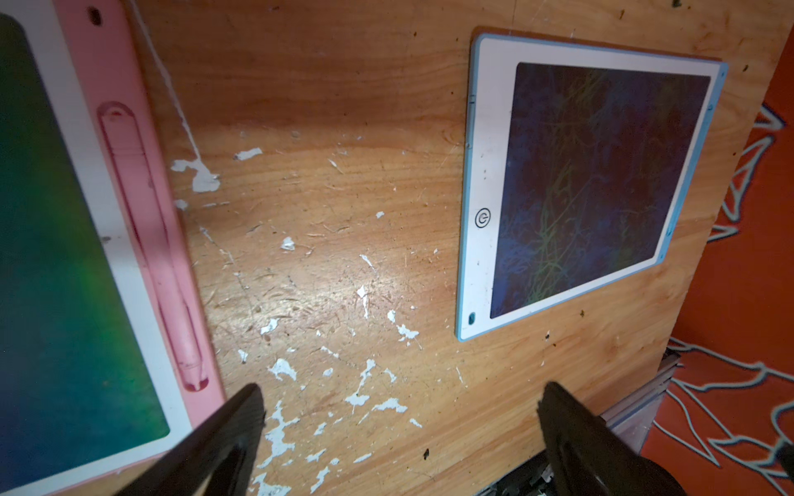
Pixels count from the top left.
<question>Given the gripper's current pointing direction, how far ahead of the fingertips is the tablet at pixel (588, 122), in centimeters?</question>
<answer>15.1cm.</answer>
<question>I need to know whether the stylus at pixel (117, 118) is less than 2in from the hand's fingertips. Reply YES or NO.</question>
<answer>NO.</answer>
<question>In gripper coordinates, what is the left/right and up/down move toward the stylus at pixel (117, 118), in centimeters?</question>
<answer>10.0cm to the left, then 8.0cm up.</answer>
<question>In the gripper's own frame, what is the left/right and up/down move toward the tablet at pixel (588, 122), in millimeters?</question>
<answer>134mm to the right, then 69mm up.</answer>
